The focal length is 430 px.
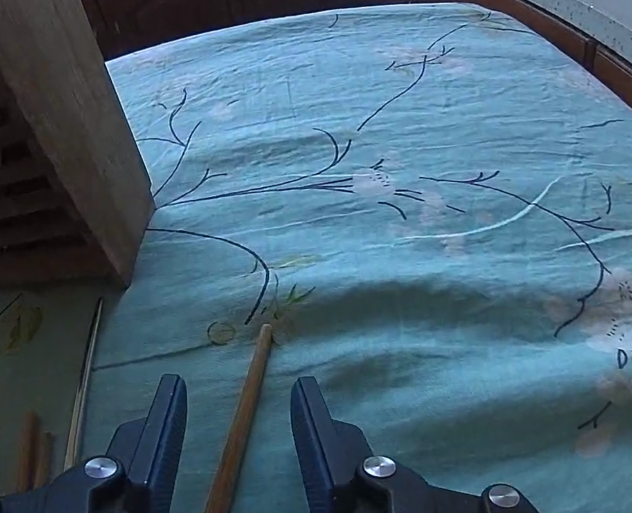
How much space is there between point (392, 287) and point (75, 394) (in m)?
0.129

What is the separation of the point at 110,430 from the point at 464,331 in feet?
0.428

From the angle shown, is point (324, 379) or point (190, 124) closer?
point (324, 379)

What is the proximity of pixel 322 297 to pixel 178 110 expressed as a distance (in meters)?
0.200

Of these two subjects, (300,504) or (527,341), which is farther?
(527,341)

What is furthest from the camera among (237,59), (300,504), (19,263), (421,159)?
(237,59)

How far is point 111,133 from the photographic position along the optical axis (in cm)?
16.6

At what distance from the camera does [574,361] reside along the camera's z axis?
128mm

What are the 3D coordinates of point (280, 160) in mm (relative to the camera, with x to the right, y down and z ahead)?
(-18, -51, 223)

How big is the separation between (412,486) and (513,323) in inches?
3.54

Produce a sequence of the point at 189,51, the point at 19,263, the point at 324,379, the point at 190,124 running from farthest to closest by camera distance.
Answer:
the point at 189,51
the point at 190,124
the point at 19,263
the point at 324,379

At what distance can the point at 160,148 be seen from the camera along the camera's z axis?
250mm

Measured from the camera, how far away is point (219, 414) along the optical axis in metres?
0.131

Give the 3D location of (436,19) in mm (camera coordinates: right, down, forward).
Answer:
(129, -232, 363)

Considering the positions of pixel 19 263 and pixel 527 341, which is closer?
pixel 527 341

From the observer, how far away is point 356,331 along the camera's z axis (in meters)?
0.148

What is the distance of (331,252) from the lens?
6.90 inches

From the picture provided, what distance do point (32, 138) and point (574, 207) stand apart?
231 mm

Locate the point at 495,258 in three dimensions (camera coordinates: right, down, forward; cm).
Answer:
(7.4, 0.0, 16.3)

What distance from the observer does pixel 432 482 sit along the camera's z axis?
11.0cm

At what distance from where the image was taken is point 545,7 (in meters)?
0.331

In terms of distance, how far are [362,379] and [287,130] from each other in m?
0.160

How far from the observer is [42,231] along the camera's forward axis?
0.485ft
